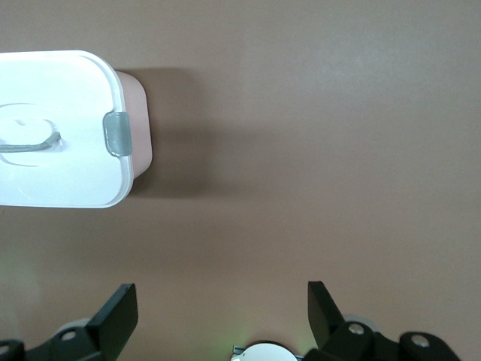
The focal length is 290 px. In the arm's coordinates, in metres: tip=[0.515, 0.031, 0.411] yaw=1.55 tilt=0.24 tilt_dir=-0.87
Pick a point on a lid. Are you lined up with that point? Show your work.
Lid: at (65, 143)
Where the gripper would land: (273, 154)
Offset right in the image ≈ -0.308 m
Offset up in the image ≈ 0.043 m
Image right, in the arm's axes = (cos(yaw), sin(yaw)) = (cos(1.55), sin(1.55)) = (0.021, 1.000)
Image up, in the arm's axes = (-sin(yaw), cos(yaw)) = (-1.000, 0.021)
Move = offset right × image right + offset up × image up = -0.308 × (0.021, 1.000) + 0.043 × (-1.000, 0.021) = (-0.049, -0.307) m
Goal = tip + move = (0.515, 0.031) + (-0.049, -0.307) = (0.466, -0.276) m
Length of the move = √((-0.049)² + (-0.307)²) = 0.311 m
Lined up (within 0.02 m)? 0.311 ≥ 0.02, so no
